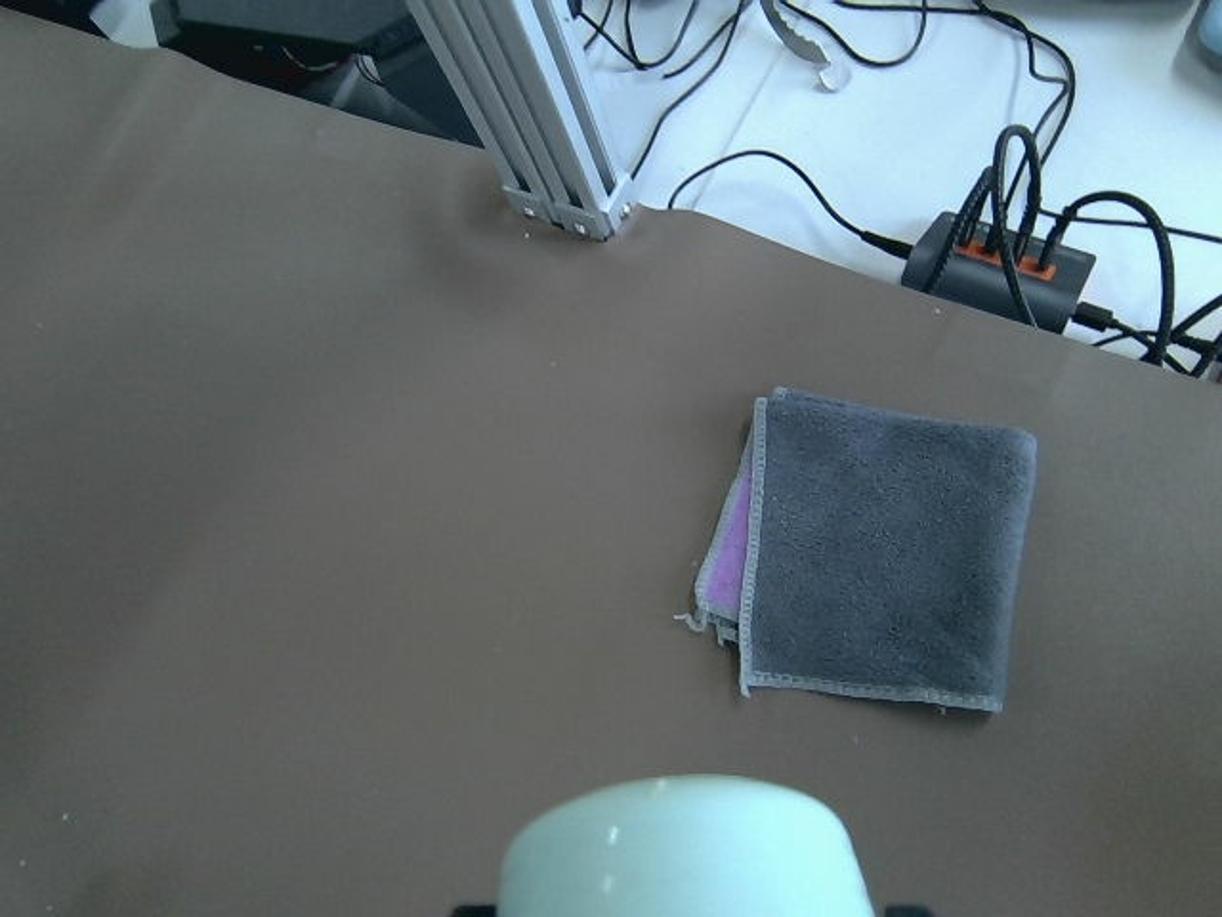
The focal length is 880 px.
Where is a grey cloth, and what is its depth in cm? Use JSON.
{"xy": [888, 516], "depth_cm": 38.4}
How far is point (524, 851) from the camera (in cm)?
13.1
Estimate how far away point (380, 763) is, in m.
0.410
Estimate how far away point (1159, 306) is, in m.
0.492
